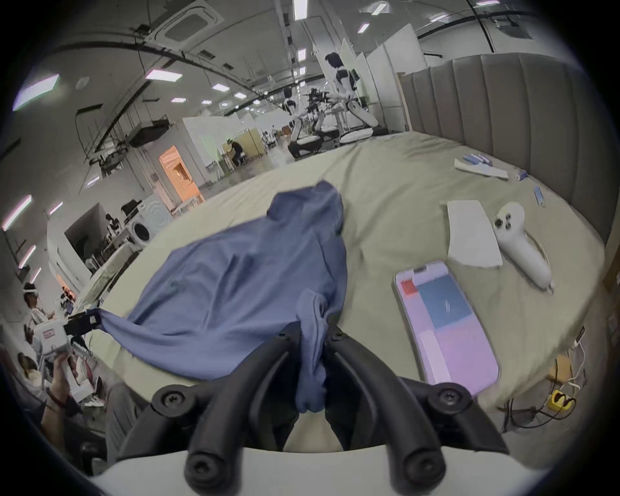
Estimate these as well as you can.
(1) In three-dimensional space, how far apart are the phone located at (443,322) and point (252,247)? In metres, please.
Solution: 0.33 metres
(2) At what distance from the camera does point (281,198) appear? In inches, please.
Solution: 17 inches
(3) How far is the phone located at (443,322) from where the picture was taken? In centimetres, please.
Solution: 13 centimetres
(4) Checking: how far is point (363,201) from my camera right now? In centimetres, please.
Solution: 36 centimetres
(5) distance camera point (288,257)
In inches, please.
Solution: 11 inches
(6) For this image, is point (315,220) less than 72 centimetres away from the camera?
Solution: yes
